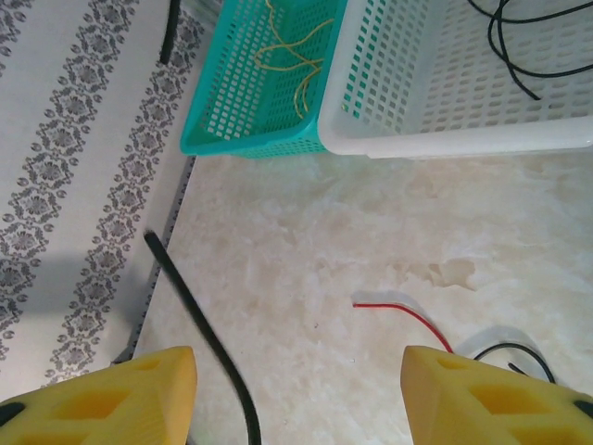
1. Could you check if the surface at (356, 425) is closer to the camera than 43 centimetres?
Yes.
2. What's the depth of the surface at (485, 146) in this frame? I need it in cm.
Approx. 22.4 centimetres.
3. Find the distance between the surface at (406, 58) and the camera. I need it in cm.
Approx. 38.0 centimetres.
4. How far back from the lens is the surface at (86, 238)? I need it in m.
Approx. 0.647 metres.
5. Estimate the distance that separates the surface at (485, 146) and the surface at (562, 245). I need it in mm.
Approx. 113 millimetres.
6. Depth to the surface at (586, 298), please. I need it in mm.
Approx. 251 millimetres.
